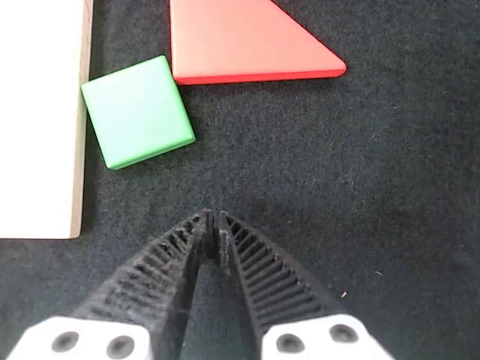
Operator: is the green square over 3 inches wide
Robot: no
